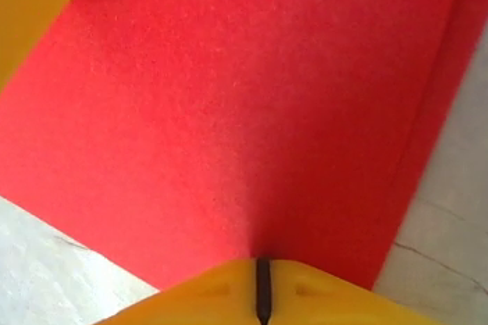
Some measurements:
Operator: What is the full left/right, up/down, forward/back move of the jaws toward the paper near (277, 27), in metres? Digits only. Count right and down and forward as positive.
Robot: [+0.001, -0.048, -0.001]
